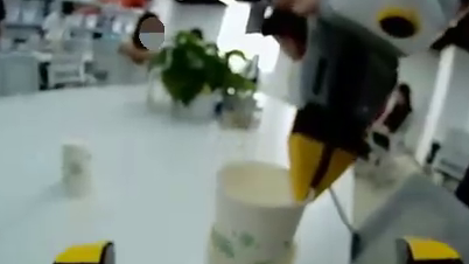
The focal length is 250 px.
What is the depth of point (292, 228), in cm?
15.7
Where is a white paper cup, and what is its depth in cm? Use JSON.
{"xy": [75, 154], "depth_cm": 29.9}
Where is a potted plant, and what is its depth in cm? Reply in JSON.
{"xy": [196, 73], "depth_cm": 78.4}
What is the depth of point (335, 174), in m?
0.171
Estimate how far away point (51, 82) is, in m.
2.015
